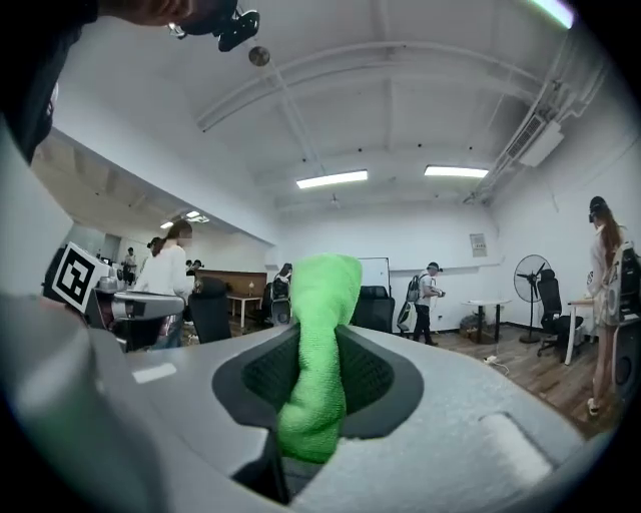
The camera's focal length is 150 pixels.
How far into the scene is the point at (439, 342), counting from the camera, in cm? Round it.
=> Its depth is about 208 cm.
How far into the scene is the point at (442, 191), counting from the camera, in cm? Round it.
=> About 272 cm from the camera.
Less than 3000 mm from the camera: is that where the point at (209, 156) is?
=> yes
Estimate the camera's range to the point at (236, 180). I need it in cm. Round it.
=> Its depth is about 247 cm.
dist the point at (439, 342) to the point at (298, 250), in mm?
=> Around 3579 mm, point to point.
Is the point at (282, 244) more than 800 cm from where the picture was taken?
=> no
